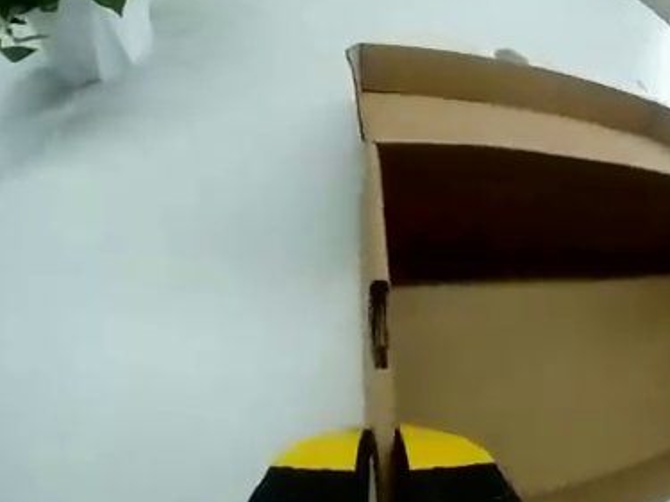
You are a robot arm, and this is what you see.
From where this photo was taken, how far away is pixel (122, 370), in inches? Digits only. 7.5
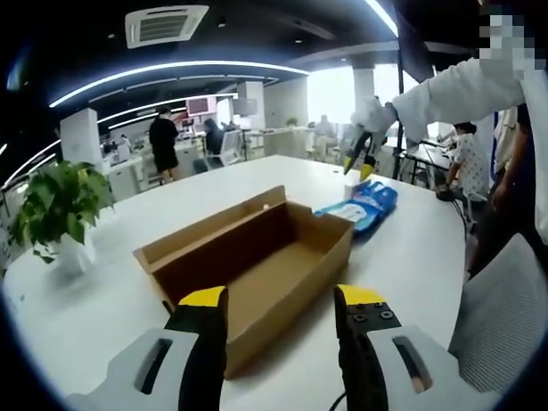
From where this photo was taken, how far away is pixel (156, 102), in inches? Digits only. 183.0
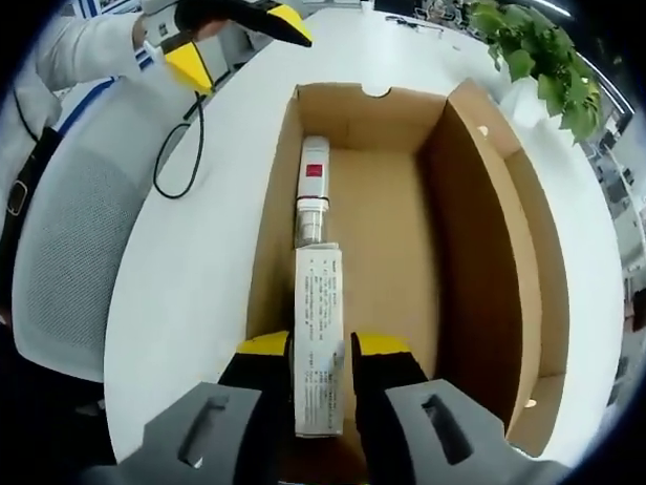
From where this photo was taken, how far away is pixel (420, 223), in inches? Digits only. 8.0
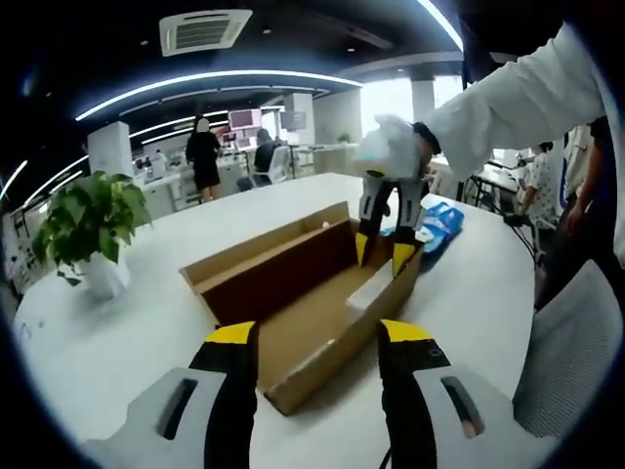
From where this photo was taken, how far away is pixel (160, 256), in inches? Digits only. 18.3
